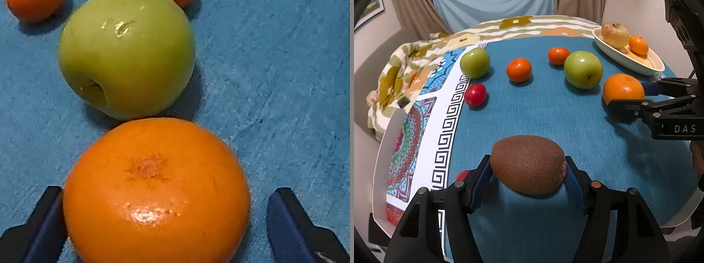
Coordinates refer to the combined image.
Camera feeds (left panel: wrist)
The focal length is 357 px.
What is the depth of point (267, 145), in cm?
14.0
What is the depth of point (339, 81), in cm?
15.1
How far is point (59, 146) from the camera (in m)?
0.154
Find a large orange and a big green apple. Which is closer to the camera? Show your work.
Large orange: pixel (158, 204), depth ≈ 8.7 cm
Big green apple: pixel (126, 50), depth ≈ 12.2 cm
Comparison: 8.7 < 12.2
Closer: large orange
